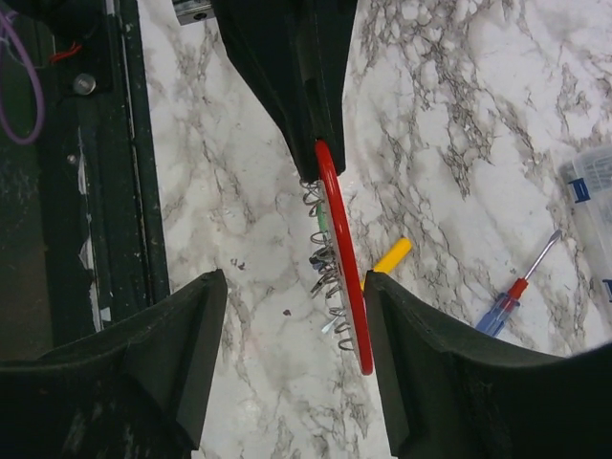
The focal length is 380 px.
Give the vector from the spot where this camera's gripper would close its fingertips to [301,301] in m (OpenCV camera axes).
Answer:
(-0.003, 0.065, 0.306)

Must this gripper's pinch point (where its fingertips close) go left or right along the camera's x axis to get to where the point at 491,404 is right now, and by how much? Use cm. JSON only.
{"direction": "right", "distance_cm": 3.0}

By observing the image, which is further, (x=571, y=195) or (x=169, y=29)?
(x=169, y=29)

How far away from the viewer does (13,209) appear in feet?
1.582

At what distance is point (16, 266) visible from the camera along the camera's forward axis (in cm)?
47.4

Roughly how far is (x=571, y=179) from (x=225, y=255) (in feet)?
1.386

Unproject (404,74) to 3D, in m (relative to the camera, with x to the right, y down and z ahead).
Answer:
(0.122, -0.203, 0.479)

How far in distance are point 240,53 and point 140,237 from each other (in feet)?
1.196

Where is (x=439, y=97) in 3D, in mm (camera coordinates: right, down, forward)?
(166, -172, 474)

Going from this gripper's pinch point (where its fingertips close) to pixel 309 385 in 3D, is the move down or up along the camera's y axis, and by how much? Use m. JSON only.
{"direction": "down", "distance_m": 0.163}

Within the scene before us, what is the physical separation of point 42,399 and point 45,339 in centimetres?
52.0

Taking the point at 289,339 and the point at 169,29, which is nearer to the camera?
the point at 289,339

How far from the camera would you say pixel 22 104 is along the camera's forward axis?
1.626 ft

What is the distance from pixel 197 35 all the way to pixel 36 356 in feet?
1.510

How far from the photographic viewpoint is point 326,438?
0.437 meters

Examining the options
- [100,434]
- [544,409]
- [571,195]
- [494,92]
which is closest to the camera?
[544,409]

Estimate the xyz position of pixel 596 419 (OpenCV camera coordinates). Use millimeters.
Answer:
(25, 16, 32)

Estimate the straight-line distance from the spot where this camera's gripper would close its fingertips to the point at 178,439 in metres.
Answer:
0.070

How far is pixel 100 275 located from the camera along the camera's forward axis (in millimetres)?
469

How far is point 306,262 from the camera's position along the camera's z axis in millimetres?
460

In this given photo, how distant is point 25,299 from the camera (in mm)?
469

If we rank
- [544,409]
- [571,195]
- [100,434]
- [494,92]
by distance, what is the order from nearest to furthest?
[544,409], [100,434], [571,195], [494,92]

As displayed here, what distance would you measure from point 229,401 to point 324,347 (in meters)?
0.131

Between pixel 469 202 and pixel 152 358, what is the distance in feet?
1.471

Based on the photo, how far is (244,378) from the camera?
1.472 ft

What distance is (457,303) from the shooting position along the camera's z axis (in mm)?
447

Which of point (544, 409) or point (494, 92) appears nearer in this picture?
point (544, 409)
